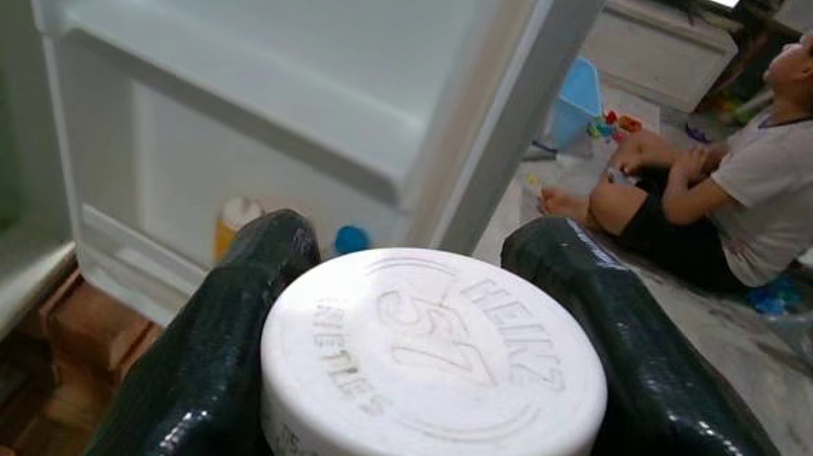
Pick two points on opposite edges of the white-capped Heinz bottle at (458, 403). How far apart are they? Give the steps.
Actual size ≈ 3.6 cm
Edges: (262, 403), (607, 403)
Apparent size = 607 − 262 = 345 px
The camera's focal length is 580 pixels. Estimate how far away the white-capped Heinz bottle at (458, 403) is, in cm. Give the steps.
Depth = focal length × actual size ÷ apparent size = 580 × 3.6 ÷ 345 = 6.1 cm
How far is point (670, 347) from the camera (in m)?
0.06
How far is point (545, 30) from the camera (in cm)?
33.1
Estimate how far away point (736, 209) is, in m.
1.25
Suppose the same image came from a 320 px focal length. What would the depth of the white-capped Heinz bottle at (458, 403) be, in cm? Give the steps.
Depth = focal length × actual size ÷ apparent size = 320 × 3.6 ÷ 345 = 3.3 cm
